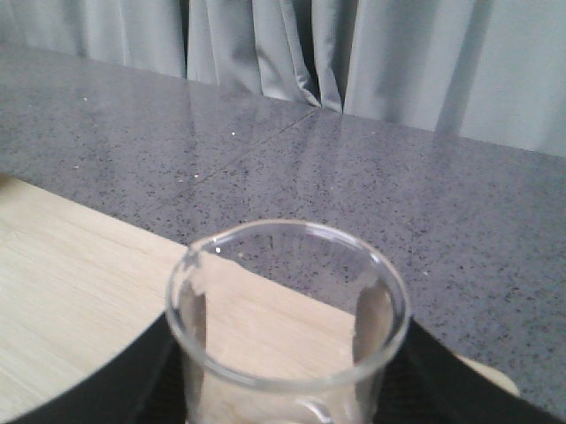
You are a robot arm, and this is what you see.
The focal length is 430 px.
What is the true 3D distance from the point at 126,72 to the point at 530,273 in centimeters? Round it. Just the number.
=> 54
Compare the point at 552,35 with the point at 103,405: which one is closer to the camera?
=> point at 103,405
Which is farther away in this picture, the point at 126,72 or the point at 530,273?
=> point at 126,72
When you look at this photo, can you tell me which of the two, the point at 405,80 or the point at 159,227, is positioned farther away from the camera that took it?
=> point at 405,80
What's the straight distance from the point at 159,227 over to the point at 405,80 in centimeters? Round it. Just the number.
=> 33
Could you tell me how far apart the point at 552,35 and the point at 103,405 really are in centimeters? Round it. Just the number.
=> 47
